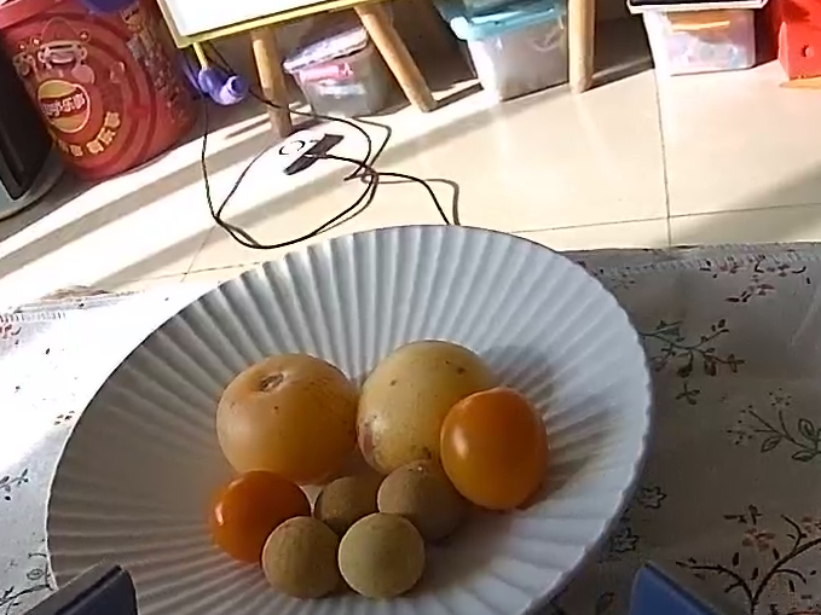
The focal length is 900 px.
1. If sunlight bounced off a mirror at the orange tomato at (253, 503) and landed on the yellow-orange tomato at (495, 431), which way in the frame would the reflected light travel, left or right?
right
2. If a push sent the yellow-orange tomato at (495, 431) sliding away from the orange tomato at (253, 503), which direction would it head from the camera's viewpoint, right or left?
right
